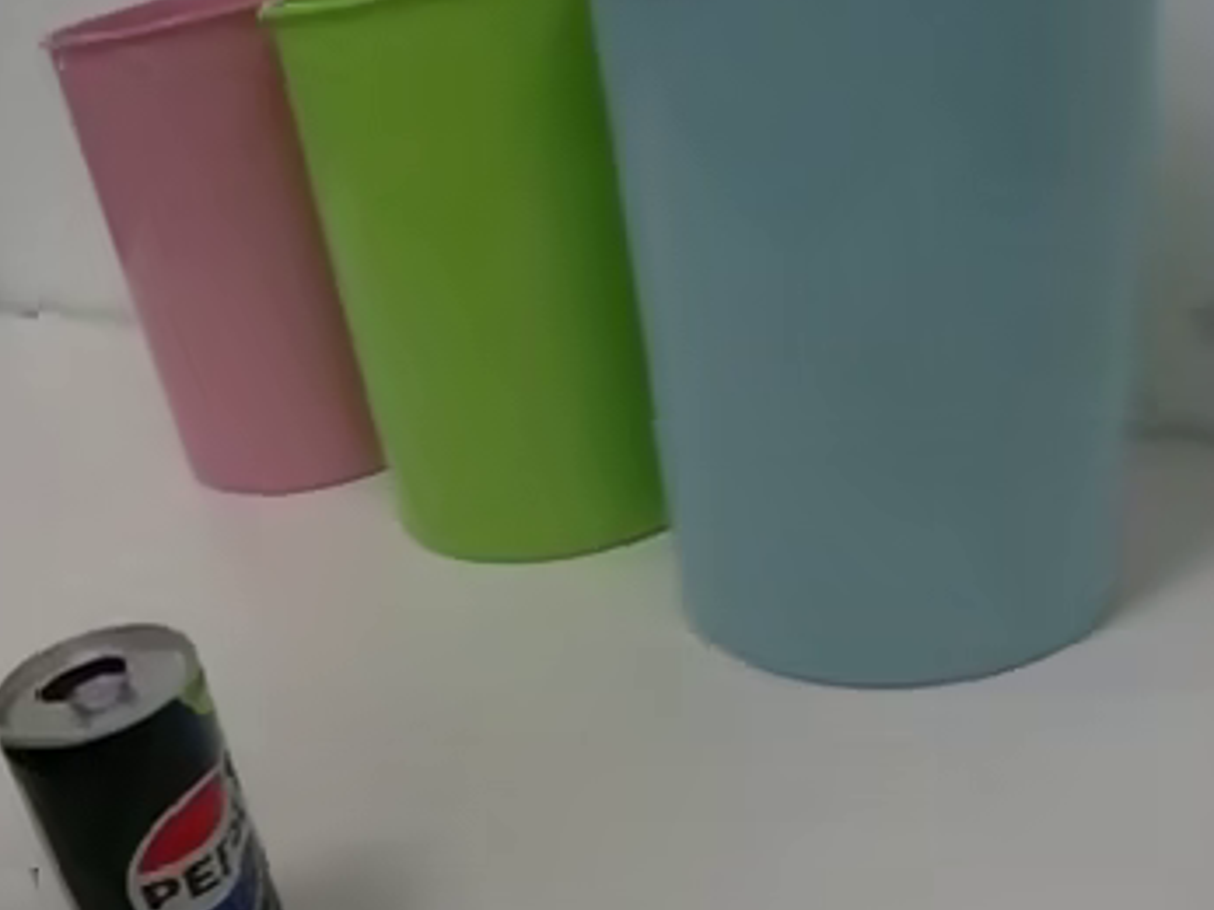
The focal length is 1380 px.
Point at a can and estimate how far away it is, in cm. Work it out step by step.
Pixel: (131, 771)
Endpoints: (59, 868), (241, 807)
Size in pixels = √((241 − 59)² + (868 − 807)²) = 192 px
Real size ≈ 4.7 cm
Depth = focal length × real size ÷ size in pixels = 1380 × 4.7 ÷ 192 = 33.8 cm
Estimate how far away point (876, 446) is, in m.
0.396
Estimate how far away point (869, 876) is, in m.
0.368
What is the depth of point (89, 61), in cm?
59.1
